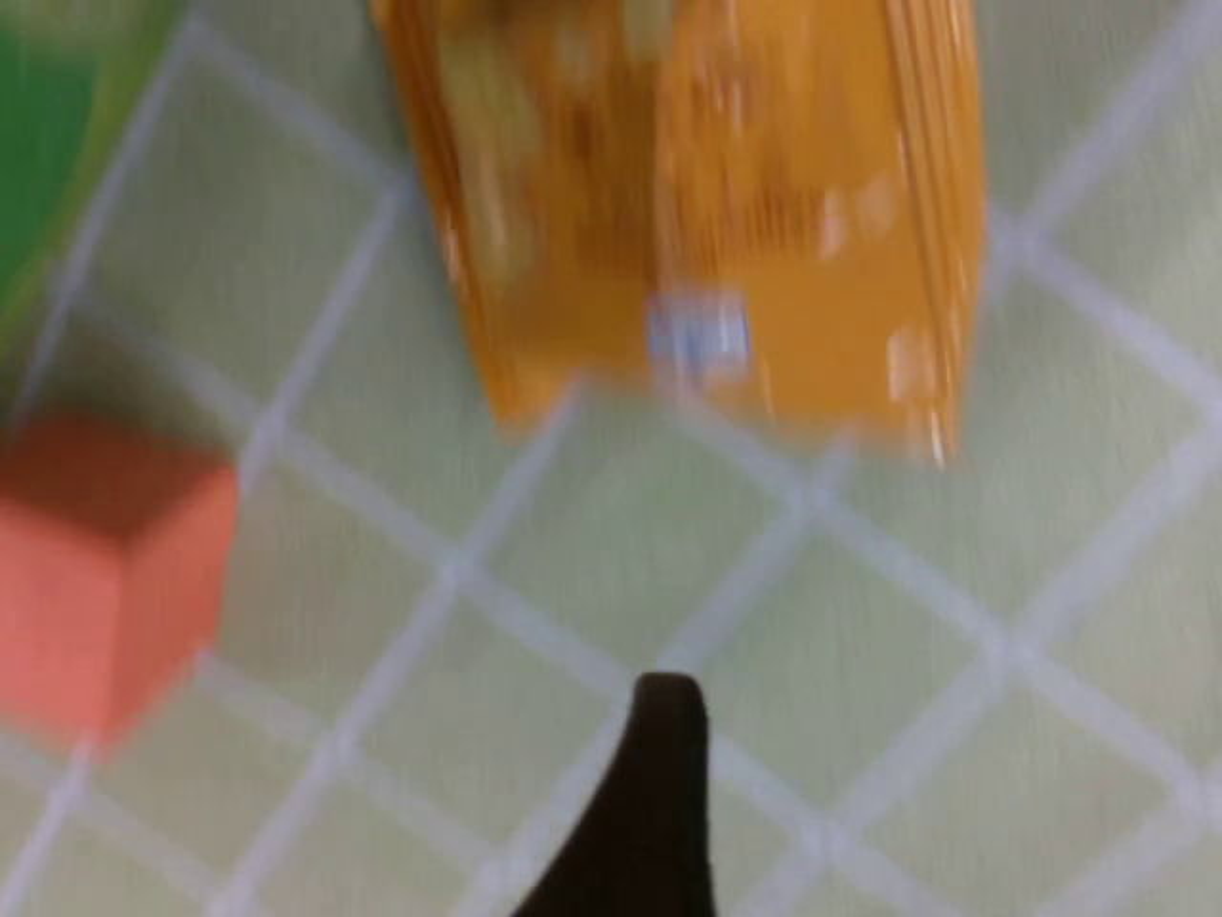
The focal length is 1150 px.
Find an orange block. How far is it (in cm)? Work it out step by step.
Pixel: (117, 516)
Endpoints: (74, 743), (127, 432)
Size in pixels = sqrt((127 - 74)^2 + (743 - 432)^2) = 315 px
Real size ≈ 5.2 cm
Depth = focal length * real size / size in pixels = 1150 * 5.2 / 315 = 19.0 cm
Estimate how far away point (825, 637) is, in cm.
19.0
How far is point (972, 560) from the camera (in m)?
0.181
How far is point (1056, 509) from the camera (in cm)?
17.5
